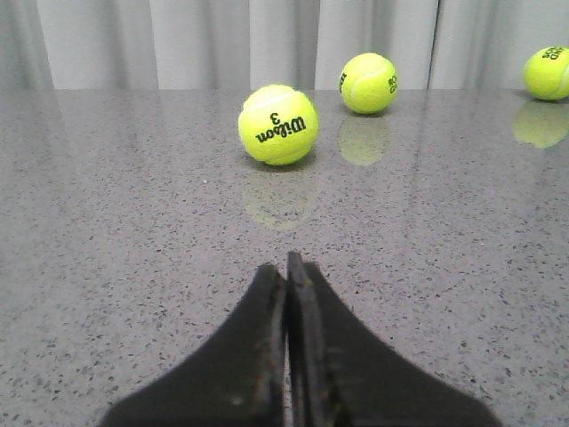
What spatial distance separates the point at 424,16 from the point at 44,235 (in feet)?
1.769

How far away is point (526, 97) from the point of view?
591 mm

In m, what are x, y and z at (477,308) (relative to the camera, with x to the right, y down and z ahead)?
(0.098, 0.058, 0.225)

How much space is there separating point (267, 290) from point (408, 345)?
12.6cm

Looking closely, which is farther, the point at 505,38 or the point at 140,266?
the point at 505,38

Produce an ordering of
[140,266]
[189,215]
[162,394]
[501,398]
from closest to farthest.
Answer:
[162,394] → [501,398] → [140,266] → [189,215]

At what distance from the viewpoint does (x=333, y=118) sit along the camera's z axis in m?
0.534

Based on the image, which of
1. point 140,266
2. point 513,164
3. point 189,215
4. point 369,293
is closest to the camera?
point 369,293

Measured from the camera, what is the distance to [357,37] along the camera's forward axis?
2.038ft

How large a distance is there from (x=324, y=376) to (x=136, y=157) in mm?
398

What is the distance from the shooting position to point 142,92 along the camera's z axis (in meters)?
0.687

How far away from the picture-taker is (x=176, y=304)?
23.2 centimetres

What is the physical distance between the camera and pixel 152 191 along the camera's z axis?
0.360m

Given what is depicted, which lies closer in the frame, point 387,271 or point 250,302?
point 250,302

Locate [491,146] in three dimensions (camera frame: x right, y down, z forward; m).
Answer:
(0.203, -0.047, 0.433)

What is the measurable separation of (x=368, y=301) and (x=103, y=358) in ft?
0.432

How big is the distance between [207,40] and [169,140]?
0.232 meters

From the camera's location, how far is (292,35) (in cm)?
62.2

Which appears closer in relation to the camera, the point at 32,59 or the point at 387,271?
the point at 387,271

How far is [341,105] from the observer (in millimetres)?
587

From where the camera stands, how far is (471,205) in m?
0.324

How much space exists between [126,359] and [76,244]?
119mm

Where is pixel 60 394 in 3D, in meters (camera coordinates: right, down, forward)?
(-0.094, 0.084, 0.184)
